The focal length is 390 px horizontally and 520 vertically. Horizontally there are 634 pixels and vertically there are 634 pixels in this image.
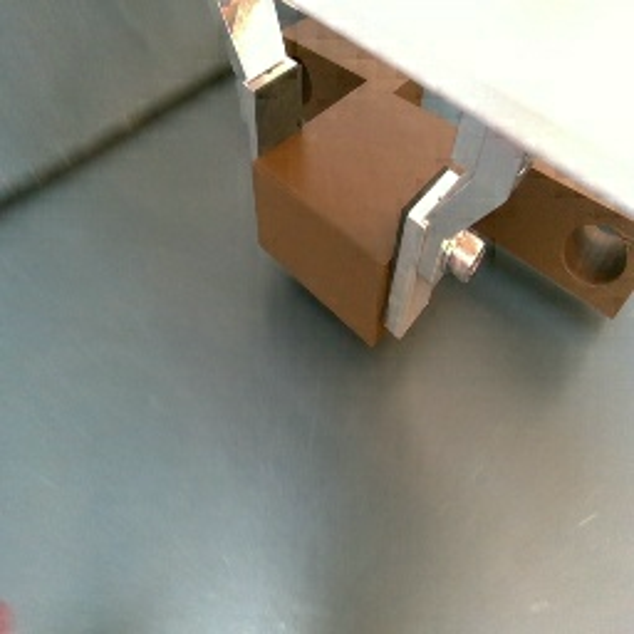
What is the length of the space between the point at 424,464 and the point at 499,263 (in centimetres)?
8.7

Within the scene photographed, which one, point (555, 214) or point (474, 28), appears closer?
point (474, 28)

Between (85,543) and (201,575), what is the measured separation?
37 millimetres

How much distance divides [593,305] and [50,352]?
21.1cm

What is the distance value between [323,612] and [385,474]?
37mm

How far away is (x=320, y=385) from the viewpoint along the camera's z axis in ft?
0.466

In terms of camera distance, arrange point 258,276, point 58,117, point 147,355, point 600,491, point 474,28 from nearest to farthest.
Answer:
point 474,28 → point 600,491 → point 147,355 → point 258,276 → point 58,117

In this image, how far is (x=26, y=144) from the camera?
0.643 ft

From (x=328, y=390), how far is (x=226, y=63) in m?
0.205

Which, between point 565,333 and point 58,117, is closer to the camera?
point 565,333

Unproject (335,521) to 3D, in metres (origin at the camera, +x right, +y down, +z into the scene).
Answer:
(0.008, 0.046, 0.117)

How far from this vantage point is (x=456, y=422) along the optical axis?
134 millimetres

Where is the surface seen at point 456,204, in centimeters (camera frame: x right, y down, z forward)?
(4.1, -2.4, 10.7)

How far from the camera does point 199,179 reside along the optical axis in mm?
207

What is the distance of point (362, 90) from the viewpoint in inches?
7.44

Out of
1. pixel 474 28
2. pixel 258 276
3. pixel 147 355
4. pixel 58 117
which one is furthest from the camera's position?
pixel 58 117

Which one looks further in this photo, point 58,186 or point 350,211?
point 58,186

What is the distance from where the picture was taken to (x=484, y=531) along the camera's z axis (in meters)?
0.116

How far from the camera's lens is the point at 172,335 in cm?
15.3

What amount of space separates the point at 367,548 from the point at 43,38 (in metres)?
0.241

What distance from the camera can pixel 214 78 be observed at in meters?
0.262

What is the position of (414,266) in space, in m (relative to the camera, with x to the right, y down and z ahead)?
(0.033, -0.013, 0.121)

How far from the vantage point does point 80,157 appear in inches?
8.45
